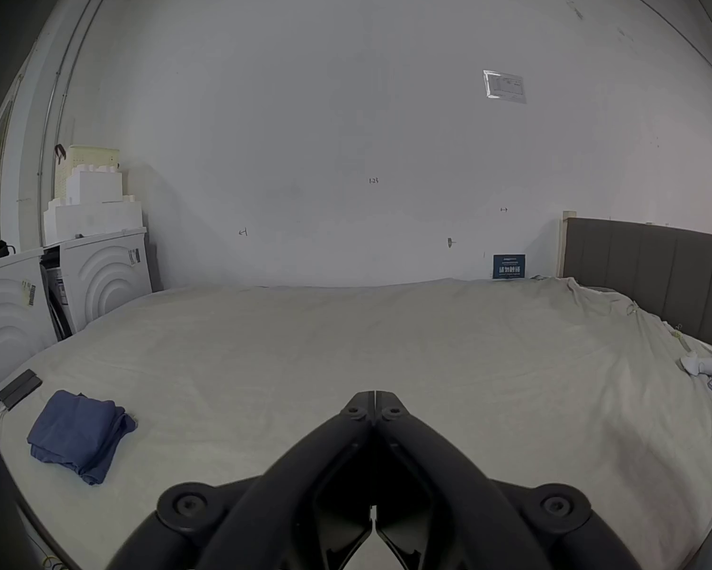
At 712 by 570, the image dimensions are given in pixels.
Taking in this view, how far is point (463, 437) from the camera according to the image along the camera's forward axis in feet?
1.058

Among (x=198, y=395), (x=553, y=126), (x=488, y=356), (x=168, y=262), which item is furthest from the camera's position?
(x=168, y=262)

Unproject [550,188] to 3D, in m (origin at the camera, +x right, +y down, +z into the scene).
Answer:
(0.956, -0.475, 1.036)

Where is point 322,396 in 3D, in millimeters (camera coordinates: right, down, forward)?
(-59, 192, 435)

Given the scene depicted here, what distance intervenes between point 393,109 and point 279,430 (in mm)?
1237

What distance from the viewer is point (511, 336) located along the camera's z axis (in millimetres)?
581

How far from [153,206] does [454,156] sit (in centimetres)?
164.2

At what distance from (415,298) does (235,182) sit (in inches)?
39.26

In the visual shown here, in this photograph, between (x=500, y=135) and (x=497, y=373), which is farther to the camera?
(x=500, y=135)

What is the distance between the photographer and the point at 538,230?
43.09 inches

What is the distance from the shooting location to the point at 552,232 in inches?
42.80

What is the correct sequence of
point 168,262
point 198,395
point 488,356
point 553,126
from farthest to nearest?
point 168,262 > point 553,126 > point 488,356 > point 198,395

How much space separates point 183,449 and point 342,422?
381 mm

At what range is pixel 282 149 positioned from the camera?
111.1 centimetres

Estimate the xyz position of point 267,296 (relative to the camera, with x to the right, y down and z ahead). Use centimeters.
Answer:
(-35.4, 4.5, 103.2)

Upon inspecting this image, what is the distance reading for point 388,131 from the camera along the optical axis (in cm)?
105.4

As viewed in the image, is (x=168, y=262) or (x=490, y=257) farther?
(x=168, y=262)

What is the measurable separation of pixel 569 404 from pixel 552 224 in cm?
109.8

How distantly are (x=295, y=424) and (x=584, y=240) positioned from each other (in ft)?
4.027

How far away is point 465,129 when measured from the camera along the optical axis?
3.337 feet

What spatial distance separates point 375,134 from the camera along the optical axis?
1.063 m

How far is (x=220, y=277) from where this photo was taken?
1.295m

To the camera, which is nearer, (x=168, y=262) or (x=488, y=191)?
(x=488, y=191)
